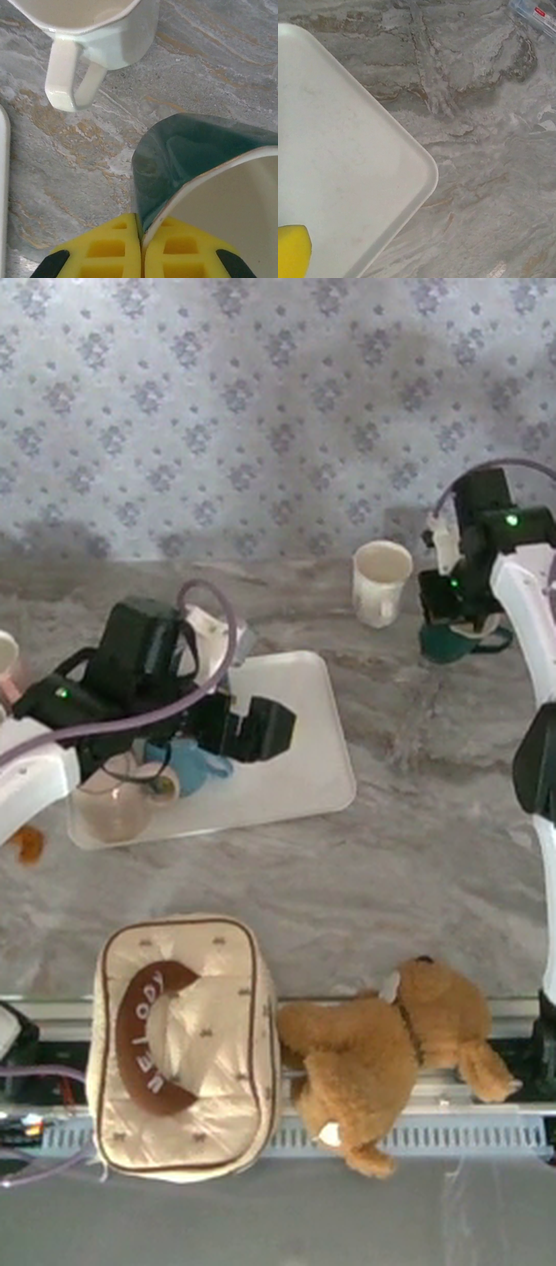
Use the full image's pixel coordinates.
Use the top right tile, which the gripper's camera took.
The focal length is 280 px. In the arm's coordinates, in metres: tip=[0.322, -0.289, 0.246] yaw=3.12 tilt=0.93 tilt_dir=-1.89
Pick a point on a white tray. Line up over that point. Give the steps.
White tray: pixel (307, 151)
Going straight down, the gripper lands at: (367, 256)
Error right in the image ≈ -0.076 m
Error up in the image ≈ 0.101 m
Image right, in the arm's axes = (cos(yaw), sin(yaw)) = (cos(3.12), sin(3.12)) = (-1.000, 0.022)
Image up, in the arm's axes = (-sin(yaw), cos(yaw)) = (-0.022, -1.000)
Move = error right × image right + error up × image up = -0.076 × (-1.000, 0.022) + 0.101 × (-0.022, -1.000) = (0.074, -0.103) m
Target = tip + move = (0.322, -0.289) + (0.074, -0.103) = (0.396, -0.392) m
Distance to move = √(0.074² + (-0.103)²) = 0.127 m
Lined up to begin with (within 0.02 m)? 0.127 ≥ 0.02, so no
